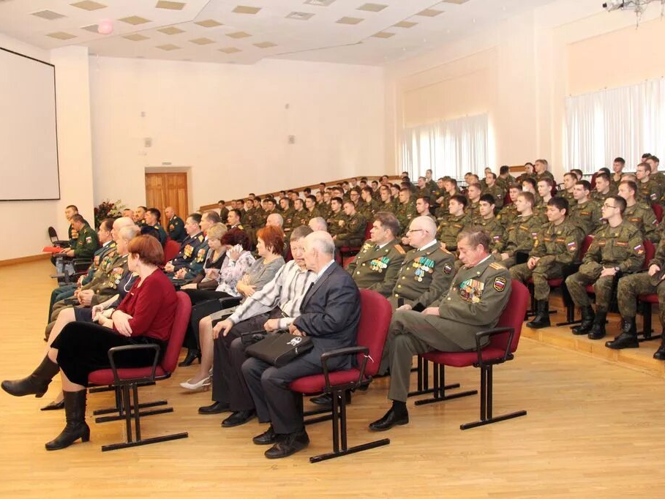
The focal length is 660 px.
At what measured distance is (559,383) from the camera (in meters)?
4.58

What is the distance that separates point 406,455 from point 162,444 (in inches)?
54.0

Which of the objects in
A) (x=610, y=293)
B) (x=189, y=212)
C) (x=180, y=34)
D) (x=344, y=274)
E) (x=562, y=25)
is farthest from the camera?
(x=189, y=212)

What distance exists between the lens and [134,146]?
16543 millimetres

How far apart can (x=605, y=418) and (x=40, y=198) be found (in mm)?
13201

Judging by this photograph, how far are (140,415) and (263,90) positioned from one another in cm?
1455

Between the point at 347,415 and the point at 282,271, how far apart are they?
100cm

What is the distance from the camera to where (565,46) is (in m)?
12.0

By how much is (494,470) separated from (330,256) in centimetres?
140

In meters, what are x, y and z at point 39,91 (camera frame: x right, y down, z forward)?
(-6.15, -3.33, 14.10)

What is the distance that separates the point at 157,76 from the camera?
16.7 meters

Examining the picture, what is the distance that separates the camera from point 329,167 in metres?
18.7

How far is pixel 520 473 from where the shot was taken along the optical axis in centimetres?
317

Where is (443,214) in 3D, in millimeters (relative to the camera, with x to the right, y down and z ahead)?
(1813, -566, 10780)

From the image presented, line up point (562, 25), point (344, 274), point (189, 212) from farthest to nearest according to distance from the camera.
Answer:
point (189, 212) → point (562, 25) → point (344, 274)

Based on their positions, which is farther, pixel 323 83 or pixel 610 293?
pixel 323 83

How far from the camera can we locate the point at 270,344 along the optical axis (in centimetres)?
351

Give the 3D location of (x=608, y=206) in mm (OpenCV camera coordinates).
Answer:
(2307, -358, 5497)

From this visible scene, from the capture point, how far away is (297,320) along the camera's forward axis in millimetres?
3529

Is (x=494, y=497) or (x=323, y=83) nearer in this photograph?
(x=494, y=497)

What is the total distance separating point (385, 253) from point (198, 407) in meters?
1.85

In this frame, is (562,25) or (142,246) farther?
(562,25)

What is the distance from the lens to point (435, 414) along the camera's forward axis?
409 cm
